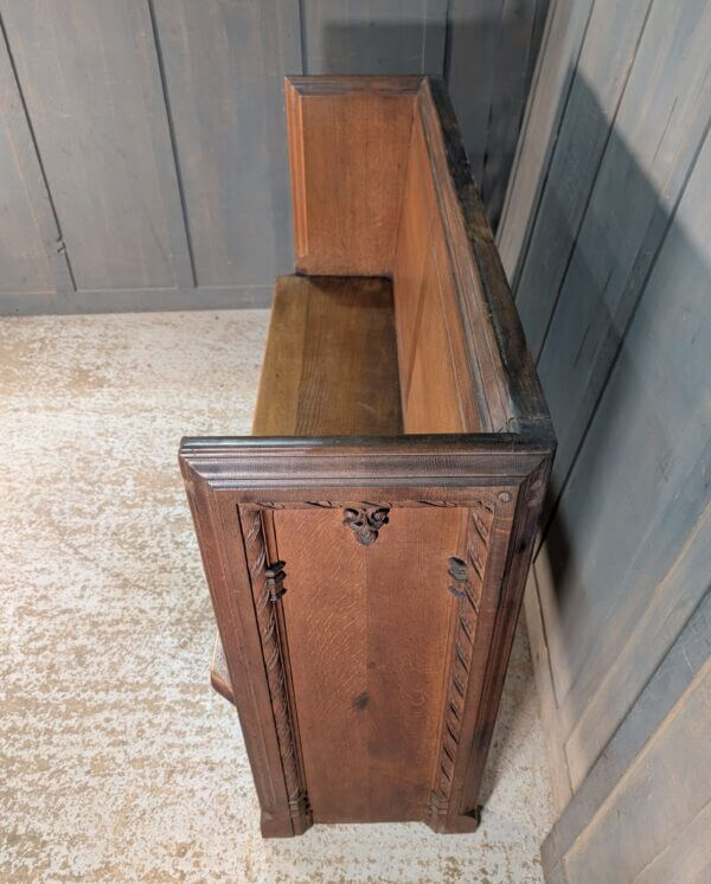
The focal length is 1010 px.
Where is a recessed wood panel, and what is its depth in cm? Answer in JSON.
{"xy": [369, 654], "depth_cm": 165.2}
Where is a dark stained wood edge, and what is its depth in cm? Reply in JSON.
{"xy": [360, 462], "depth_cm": 134.6}
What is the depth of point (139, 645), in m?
2.33
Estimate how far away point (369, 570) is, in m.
1.52
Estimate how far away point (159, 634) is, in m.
2.35
